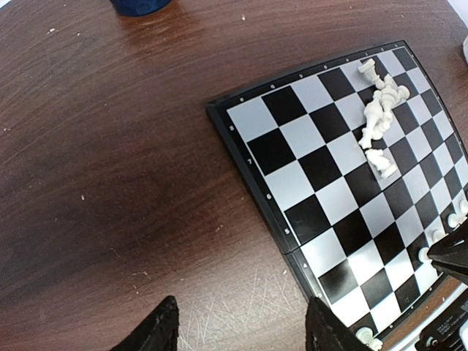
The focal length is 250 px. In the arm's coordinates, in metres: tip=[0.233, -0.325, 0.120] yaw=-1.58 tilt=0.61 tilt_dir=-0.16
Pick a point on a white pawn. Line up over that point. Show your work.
White pawn: pixel (368, 69)
Going straight down, the gripper lands at: (229, 267)
Error right in the picture ≈ 0.134 m
Error up in the picture ≈ 0.185 m
Picture right, in the arm's axes = (cos(yaw), sin(yaw)) = (cos(-1.58), sin(-1.58)) = (-0.009, -1.000)
Picture up, in the arm's axes = (-sin(yaw), cos(yaw)) = (1.000, -0.009)
Move = error right * picture right + error up * picture up = 0.134 * (-0.009, -1.000) + 0.185 * (1.000, -0.009) = (0.184, -0.136) m
Target = tip + move = (0.233, -0.325) + (0.184, -0.136) = (0.417, -0.461) m
Length of the move = sqrt(0.184^2 + (-0.136)^2) = 0.229 m
Lined up before moving (within 0.02 m)? 0.229 >= 0.02, so no
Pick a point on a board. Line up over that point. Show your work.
Board: pixel (349, 229)
Going straight down, the gripper lands at: (229, 267)
Error right in the picture ≈ 0.104 m
Error up in the picture ≈ 0.030 m
Picture right, in the arm's axes = (cos(yaw), sin(yaw)) = (cos(-1.58), sin(-1.58)) = (-0.009, -1.000)
Picture up, in the arm's axes = (-sin(yaw), cos(yaw)) = (1.000, -0.009)
Move = error right * picture right + error up * picture up = 0.104 * (-0.009, -1.000) + 0.030 * (1.000, -0.009) = (0.029, -0.104) m
Target = tip + move = (0.233, -0.325) + (0.029, -0.104) = (0.262, -0.429) m
Length of the move = sqrt(0.029^2 + (-0.104)^2) = 0.108 m
Lined up before moving (within 0.02 m)? 0.108 >= 0.02, so no
